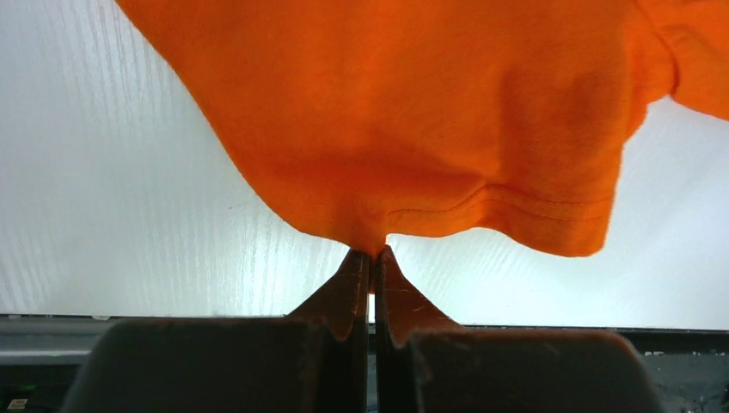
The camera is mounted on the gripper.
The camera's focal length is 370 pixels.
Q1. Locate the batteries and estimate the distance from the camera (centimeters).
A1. No batteries in view, so I can't say.

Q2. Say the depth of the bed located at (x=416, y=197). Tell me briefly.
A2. No bed in view, so I can't say.

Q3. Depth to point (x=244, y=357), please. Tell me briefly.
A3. I'd estimate 3.2 cm.

